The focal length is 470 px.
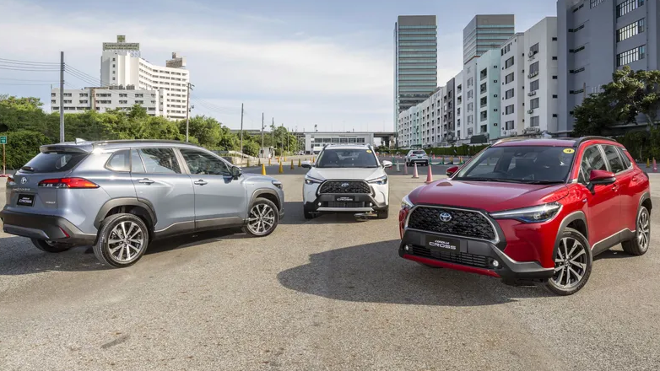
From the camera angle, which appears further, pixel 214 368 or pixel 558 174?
pixel 558 174

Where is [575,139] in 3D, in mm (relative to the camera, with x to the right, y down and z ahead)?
(3072, -576, 5940)

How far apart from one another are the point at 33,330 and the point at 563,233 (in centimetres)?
488

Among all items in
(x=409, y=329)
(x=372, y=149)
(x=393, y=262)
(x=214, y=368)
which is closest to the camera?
(x=214, y=368)

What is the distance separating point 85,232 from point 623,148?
290 inches

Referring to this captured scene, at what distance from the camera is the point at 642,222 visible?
22.2 feet

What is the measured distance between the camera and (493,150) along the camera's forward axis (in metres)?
6.31

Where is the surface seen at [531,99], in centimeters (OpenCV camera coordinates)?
(3187, -1356, 7503)

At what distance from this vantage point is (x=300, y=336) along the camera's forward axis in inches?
149

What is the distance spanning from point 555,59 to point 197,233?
73.4m

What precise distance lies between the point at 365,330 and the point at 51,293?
349cm

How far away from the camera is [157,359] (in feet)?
11.1

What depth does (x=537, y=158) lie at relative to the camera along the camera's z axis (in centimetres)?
580

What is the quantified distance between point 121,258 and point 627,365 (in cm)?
561

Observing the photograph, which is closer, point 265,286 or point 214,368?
point 214,368

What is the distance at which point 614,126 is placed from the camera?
5510 cm

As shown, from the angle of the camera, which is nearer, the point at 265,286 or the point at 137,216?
the point at 265,286

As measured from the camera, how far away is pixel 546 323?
4.11 meters

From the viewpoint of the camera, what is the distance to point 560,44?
223ft

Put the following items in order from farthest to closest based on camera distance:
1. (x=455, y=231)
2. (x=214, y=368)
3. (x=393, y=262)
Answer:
(x=393, y=262) → (x=455, y=231) → (x=214, y=368)

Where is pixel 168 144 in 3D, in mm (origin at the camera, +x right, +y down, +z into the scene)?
(-2430, -615, 7108)

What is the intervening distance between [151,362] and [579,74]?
2922 inches

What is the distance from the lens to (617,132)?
57299 mm
